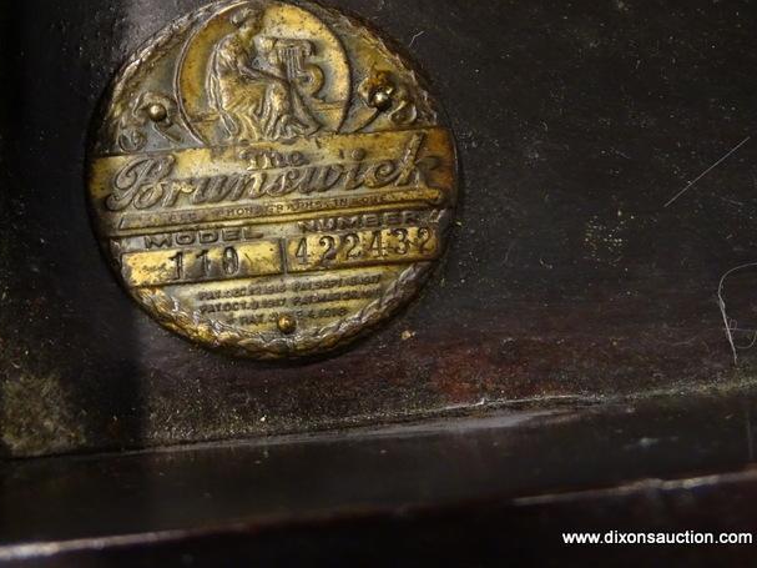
The embossed brass badge @ 271,176 has a depth from the camera of 22.9cm.
The depth of the spot at pixel 499,284 is 23.1cm.
From the lens, the spot at pixel 220,125 is about 23.0cm away.
